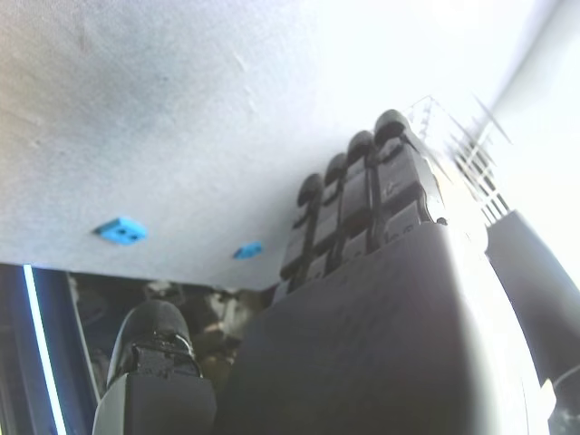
distance from camera to the spot at column 99, row 111 ... 18.5 centimeters
farther object (the spot at column 176, row 169 | the spot at column 39, row 157) ... the spot at column 176, row 169
the spot at column 417, row 53 depth value ... 28.6 centimeters
camera depth of the spot at column 228, row 271 ... 61.8 centimeters
